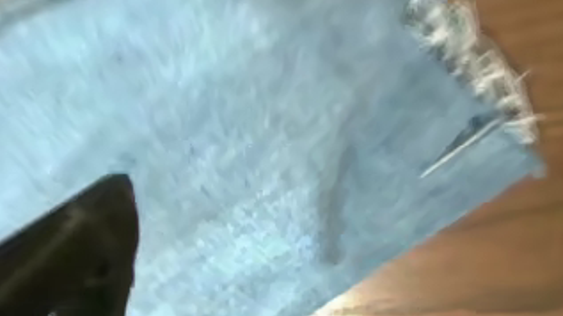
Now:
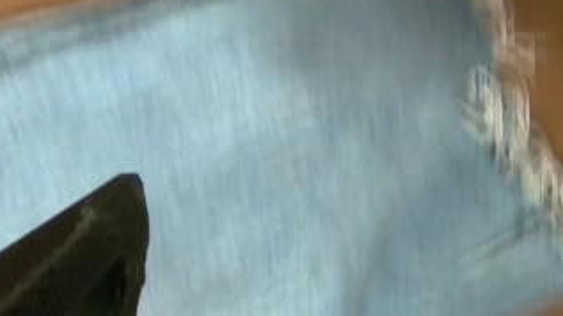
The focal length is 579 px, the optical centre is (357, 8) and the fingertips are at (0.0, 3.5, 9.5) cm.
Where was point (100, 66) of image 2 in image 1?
[69, 25]
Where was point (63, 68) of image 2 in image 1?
[35, 30]
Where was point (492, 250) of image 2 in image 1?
[452, 141]
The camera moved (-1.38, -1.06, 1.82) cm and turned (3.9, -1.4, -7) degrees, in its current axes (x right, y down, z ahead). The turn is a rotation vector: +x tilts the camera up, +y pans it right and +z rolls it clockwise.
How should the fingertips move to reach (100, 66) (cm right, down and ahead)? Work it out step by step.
Match in image 1: (69, 25)
Lens distortion: small
Without the rotation = (69, 25) rotated by (-3.9, 1.4, 7) degrees = (83, 30)
Parallax in y = 30 - 66 = -36 px
Pixels from centre = 30 - 8 = 22 px
Depth = (focal length * move down - pixels from centre * move ahead) / parallax = (579 * (-1.06) - 22 * 1.82) / (-36) = (-613.74 - 40.04) / (-36) = -653.78 / (-36) = 18.2 cm
Right of the camera = (x - centre x) * depth / focal length = (100 - 357) * 18.2 / 579 = -8.1 cm
Down from the camera = (y - centre y) * depth / focal length = (66 - 8) * 18.2 / 579 = 1.8 cm
Offset = (right, down, depth) - fingertips = (-8.1, 1.8, 18.2) - (0.0, 3.5, 9.5) = (-8.1, -1.7, 8.7) cm
Between the fingers? no
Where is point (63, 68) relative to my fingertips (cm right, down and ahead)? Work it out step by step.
Match in image 1: (35, 30)
Lens distortion: small
Without the rotation = (35, 30) rotated by (-3.9, 1.4, 7) degrees = (50, 31)
Parallax in y = 31 - 68 = -37 px
Pixels from centre = 31 - 8 = 23 px
Depth = (focal length * move down - pixels from centre * move ahead) / parallax = (579 * (-1.06) - 23 * 1.82) / (-37) = (-613.74 - 41.86) / (-37) = -655.6 / (-37) = 17.7 cm
Right of the camera = (x - centre x) * depth / focal length = (63 - 357) * 17.7 / 579 = -9.0 cm
Down from the camera = (y - centre y) * depth / focal length = (68 - 8) * 17.7 / 579 = 1.8 cm
Offset = (right, down, depth) - fingertips = (-9.0, 1.8, 17.7) - (0.0, 3.5, 9.5) = (-9.0, -1.7, 8.2) cm
Between the fingers? no
